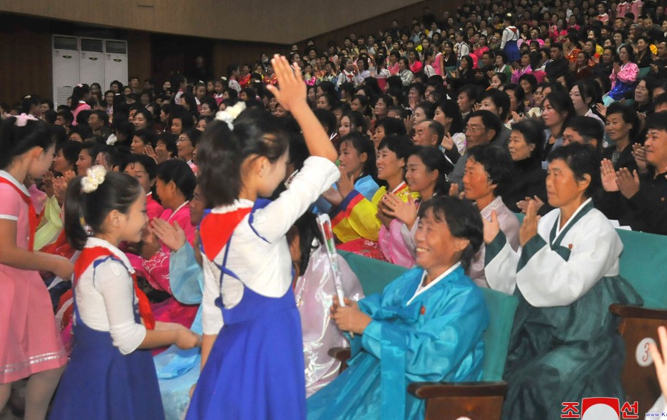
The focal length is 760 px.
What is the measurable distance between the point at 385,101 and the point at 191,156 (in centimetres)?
307

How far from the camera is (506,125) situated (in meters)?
6.35

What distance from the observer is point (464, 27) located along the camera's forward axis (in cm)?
1530

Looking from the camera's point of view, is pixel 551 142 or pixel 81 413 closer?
pixel 81 413

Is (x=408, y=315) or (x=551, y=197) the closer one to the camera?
(x=408, y=315)

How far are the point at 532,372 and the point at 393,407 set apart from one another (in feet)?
1.94

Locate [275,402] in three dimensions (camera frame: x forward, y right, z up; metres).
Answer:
(1.90, -0.14, -0.48)

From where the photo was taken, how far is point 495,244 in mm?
2850

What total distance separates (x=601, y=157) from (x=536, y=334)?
7.93ft

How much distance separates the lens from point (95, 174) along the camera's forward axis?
91.8 inches

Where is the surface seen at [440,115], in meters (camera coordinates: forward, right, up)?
(6.32, 0.88, 0.79)

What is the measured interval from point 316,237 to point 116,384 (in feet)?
2.59

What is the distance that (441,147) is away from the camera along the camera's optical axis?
5.69 metres

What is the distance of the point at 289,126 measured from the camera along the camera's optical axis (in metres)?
4.79

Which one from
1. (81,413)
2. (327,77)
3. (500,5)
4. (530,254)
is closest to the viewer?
(81,413)

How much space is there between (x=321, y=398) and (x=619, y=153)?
3009mm

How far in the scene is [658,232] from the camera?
3.62 meters

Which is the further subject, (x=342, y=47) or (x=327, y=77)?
(x=342, y=47)

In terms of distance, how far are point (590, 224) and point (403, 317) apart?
2.62 ft

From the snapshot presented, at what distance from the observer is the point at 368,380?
2499 millimetres

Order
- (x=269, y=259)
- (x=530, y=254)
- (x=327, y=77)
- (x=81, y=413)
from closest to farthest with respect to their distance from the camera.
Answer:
1. (x=269, y=259)
2. (x=81, y=413)
3. (x=530, y=254)
4. (x=327, y=77)

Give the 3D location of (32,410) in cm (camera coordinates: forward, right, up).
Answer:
(313, -124, -83)

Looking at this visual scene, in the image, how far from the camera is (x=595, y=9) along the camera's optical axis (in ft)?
46.0
